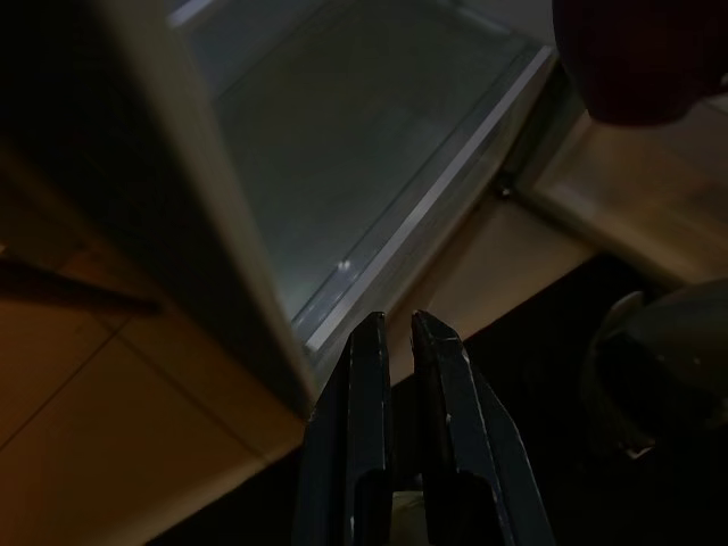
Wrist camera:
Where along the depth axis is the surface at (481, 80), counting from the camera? It's about 0.516m away.
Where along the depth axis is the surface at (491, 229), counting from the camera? It's about 0.772m away.
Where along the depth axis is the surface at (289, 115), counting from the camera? It's about 0.500m away.
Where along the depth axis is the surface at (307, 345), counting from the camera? It's about 0.387m away.
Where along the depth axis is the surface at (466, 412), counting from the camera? It's about 0.073m away.
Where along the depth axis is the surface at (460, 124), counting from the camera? It's about 0.488m away.
